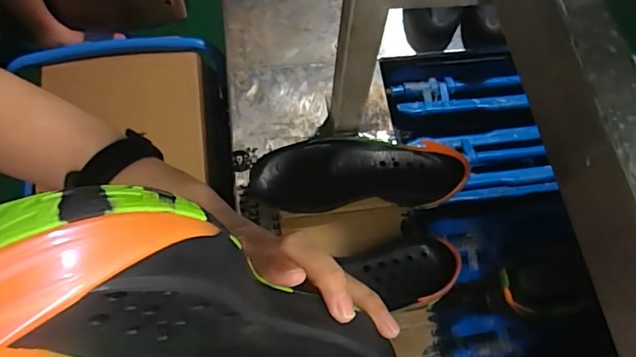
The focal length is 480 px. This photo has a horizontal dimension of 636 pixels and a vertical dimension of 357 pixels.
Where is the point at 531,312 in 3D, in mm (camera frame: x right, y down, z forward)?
(275, 173, 601)

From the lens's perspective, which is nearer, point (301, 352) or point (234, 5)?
point (301, 352)

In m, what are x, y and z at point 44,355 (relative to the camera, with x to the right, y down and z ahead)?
(-0.101, 0.067, 0.192)

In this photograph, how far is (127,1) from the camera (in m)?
1.640

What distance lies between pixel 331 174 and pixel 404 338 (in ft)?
0.767

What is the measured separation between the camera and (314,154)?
2.184 feet

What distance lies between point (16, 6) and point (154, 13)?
15.34 inches

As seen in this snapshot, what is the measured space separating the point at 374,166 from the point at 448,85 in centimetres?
24.2

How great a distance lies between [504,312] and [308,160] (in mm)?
336

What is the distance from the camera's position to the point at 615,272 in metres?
0.301

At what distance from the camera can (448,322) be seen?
2.104 ft

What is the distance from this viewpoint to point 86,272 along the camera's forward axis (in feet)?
0.416

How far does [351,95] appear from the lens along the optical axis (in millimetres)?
608

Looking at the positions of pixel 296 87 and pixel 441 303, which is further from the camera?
pixel 296 87

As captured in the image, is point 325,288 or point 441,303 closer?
point 325,288

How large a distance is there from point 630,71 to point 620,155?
6.4cm

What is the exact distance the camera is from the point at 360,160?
2.175 ft

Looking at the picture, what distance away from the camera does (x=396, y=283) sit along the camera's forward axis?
1.976ft

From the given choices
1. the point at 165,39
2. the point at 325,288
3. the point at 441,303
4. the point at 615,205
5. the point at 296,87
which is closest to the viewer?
the point at 325,288

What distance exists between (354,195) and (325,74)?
0.693 ft

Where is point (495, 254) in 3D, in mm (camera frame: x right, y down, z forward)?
(250, 108, 660)

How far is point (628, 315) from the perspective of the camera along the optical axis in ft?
0.973

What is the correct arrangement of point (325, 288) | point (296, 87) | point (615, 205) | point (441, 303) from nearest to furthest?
point (325, 288) < point (615, 205) < point (441, 303) < point (296, 87)
